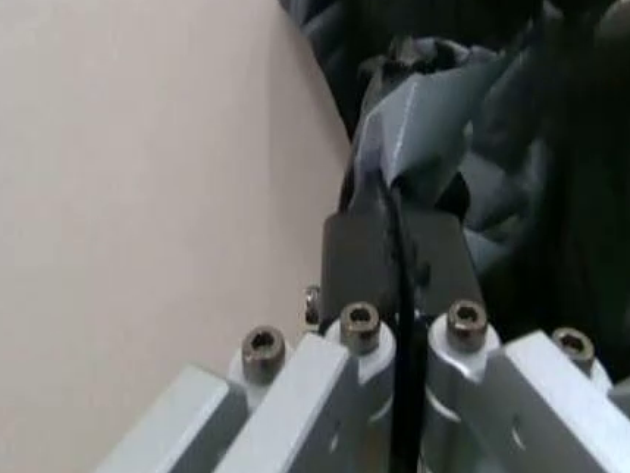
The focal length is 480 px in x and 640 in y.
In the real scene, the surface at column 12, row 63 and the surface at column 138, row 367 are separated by 0.20 meters, point to point.
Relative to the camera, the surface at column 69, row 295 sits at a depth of 0.39 meters.
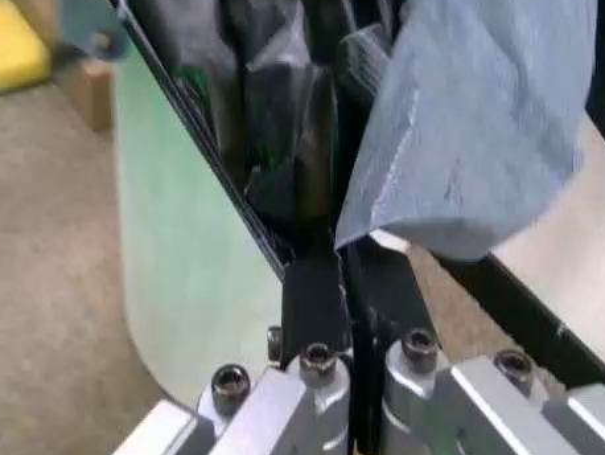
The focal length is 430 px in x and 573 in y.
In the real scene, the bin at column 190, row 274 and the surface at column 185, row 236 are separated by 0.02 meters, point to point.
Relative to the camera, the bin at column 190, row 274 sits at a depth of 0.26 meters.
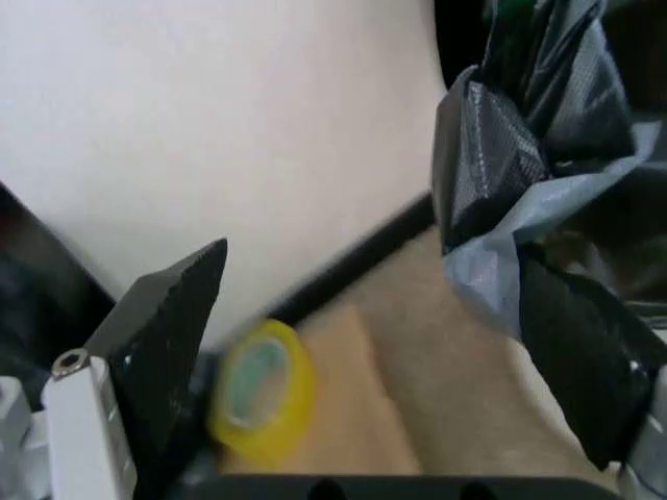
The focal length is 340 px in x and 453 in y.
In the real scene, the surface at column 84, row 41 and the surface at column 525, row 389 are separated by 0.51 meters, point to point.
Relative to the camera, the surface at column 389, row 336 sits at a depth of 0.46 meters.
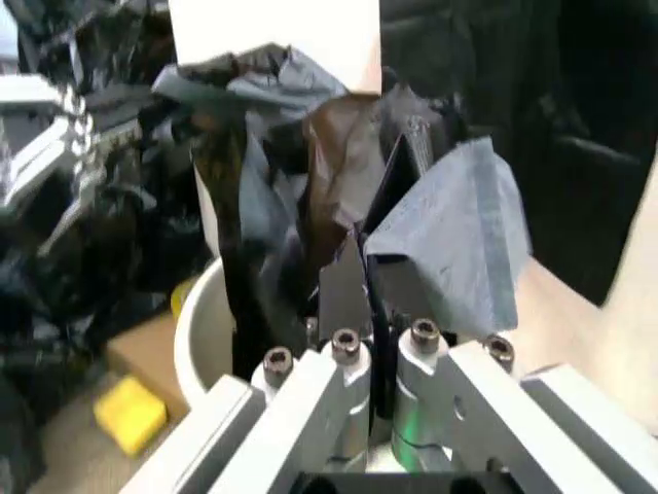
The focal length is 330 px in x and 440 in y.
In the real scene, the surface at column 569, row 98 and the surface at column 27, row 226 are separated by 0.44 meters, point to point.
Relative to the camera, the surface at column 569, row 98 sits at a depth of 0.32 meters.
